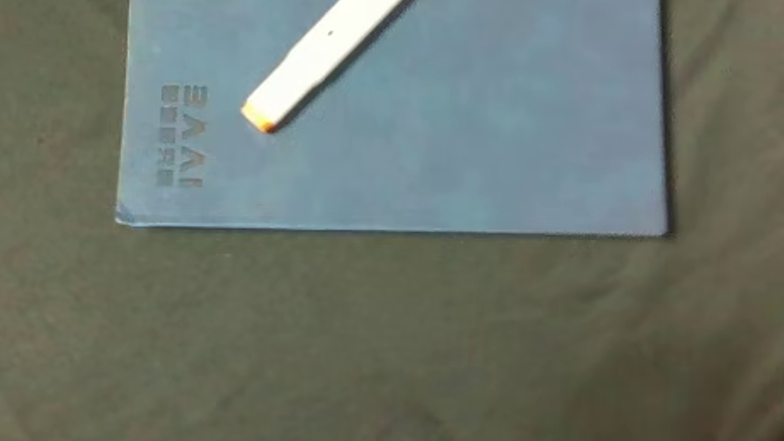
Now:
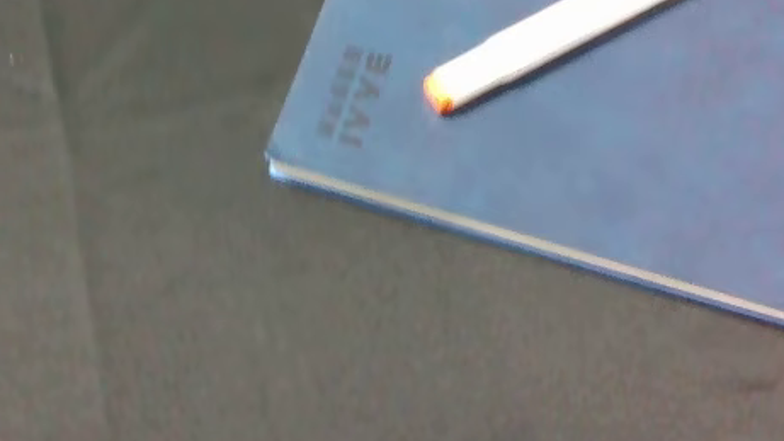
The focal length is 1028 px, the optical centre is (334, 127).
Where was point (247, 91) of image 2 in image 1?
[82, 144]
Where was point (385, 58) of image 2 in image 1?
[201, 90]
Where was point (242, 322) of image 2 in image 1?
[142, 368]
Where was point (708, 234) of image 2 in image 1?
[527, 177]
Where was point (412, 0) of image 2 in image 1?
[210, 19]
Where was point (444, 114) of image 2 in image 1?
[270, 132]
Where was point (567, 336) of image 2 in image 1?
[428, 296]
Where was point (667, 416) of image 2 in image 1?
[526, 342]
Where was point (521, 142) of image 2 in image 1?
[345, 137]
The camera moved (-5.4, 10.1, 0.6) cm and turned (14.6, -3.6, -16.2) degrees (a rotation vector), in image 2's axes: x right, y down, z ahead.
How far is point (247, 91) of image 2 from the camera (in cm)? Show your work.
Same point in image 1: (82, 144)
Lens distortion: small
Without the rotation = (82, 144) rotated by (-14.6, 3.6, 16.2) degrees = (111, 343)
Shift in y = 343 - 91 = 252 px
Pixels from centre = 343 - 127 = 216 px
Depth = (focal length · move down - pixels from centre · move ahead) / shift = (1028 · 10.1 - 216 · 0.6) / 252 = (10382.8 - 129.6) / 252 = 10253.2 / 252 = 40.7 cm
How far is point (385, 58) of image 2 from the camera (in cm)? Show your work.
Same point in image 1: (201, 90)
Lens distortion: small
Without the rotation = (201, 90) rotated by (-14.6, 3.6, 16.2) degrees = (242, 324)
Shift in y = 324 - 58 = 266 px
Pixels from centre = 324 - 127 = 197 px
Depth = (focal length · move down - pixels from centre · move ahead) / shift = (1028 · 10.1 - 197 · 0.6) / 266 = (10382.8 - 118.2) / 266 = 10264.6 / 266 = 38.6 cm
